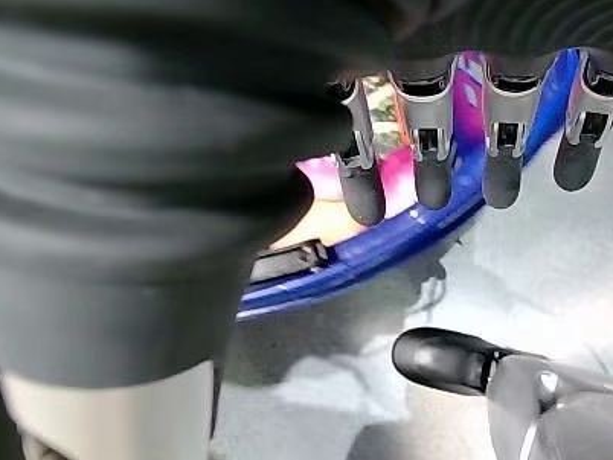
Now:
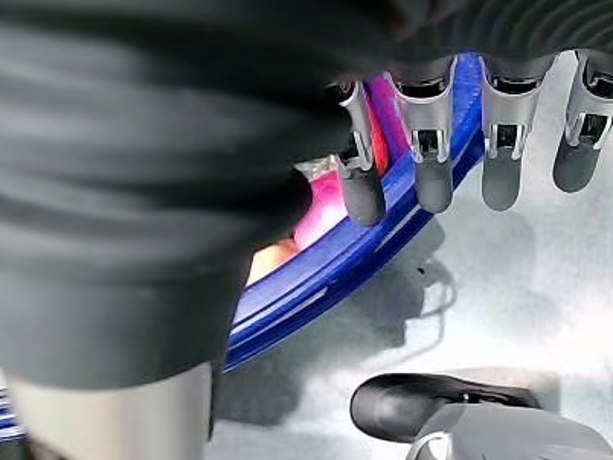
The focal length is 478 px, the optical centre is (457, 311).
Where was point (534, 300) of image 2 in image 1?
[561, 275]
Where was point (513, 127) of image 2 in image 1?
on the gripper
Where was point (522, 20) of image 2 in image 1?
on the gripper
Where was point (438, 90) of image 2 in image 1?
on the gripper
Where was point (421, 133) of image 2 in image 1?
on the gripper
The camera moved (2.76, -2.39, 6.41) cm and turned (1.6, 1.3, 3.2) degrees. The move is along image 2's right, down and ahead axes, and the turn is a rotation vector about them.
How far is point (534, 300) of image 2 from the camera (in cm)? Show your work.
Same point in image 1: (561, 275)
Lens distortion: small
Corrected for the turn = (561, 275) rotated by (-1.6, -1.3, -3.2) degrees = (548, 283)
Parallax in y = 283 − 300 = -17 px
Pixels from centre = 283 − 311 = -28 px
Depth = (focal length × move down − pixels from centre × move ahead) ÷ parallax = (478 × (-2.39) − (-28) × 6.41) ÷ (-17) = (-1142.42 − (-179.48)) ÷ (-17) = -962.94 ÷ (-17) = 56.6 cm
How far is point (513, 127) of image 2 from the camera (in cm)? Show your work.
Same point in image 1: it moves with the camera, so can't triangulate
Depth ≈ 15.6 cm
